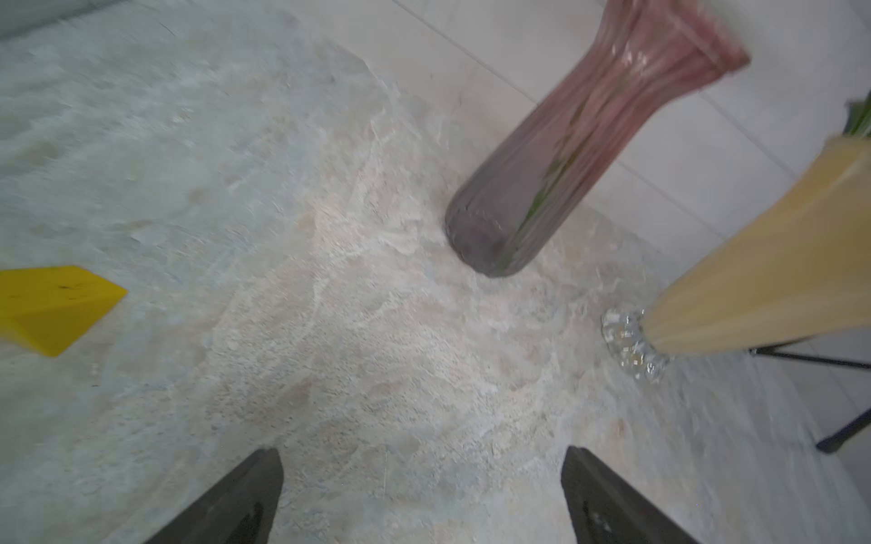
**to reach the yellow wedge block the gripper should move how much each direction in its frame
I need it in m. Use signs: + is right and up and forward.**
(-0.156, +0.021, +0.053)

